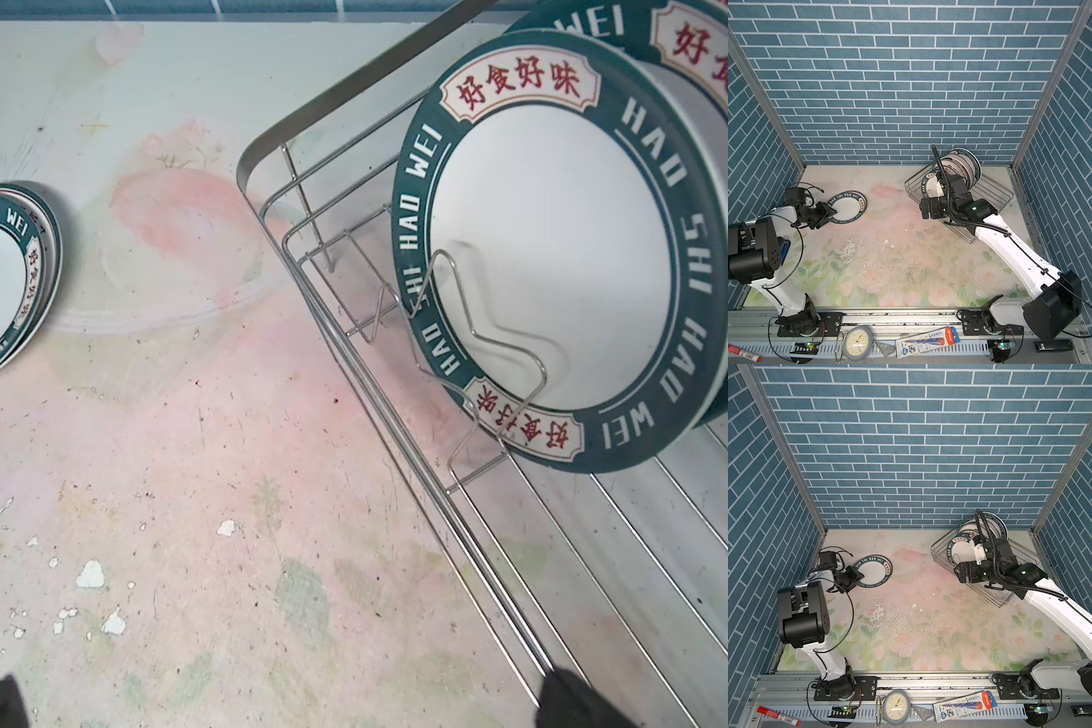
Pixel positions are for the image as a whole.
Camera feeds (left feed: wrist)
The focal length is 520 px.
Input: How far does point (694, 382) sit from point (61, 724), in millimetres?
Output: 380 mm
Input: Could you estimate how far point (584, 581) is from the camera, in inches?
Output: 12.0 in
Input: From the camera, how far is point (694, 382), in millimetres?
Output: 209 mm
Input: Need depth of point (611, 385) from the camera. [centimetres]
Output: 25.0 cm
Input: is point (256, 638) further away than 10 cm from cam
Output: Yes
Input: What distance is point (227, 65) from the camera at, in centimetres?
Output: 46.6 cm
